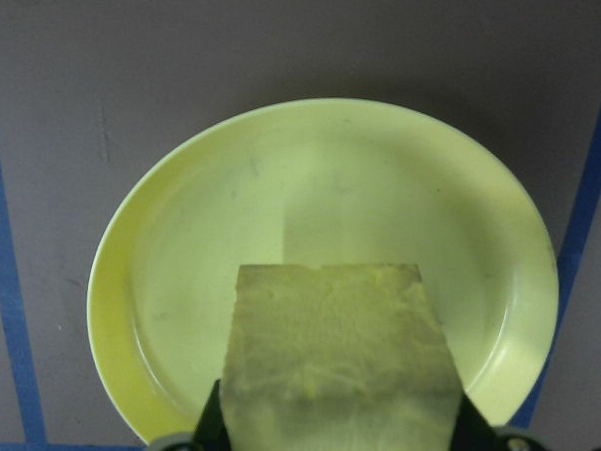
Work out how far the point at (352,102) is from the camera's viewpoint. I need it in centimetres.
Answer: Somewhere near 15.8 cm.
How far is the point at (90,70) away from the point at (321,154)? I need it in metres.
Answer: Roughly 0.089 m in a straight line.
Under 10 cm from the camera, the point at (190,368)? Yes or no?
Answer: no
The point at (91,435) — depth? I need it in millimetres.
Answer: Roughly 224 mm.
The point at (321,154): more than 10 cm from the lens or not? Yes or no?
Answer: yes
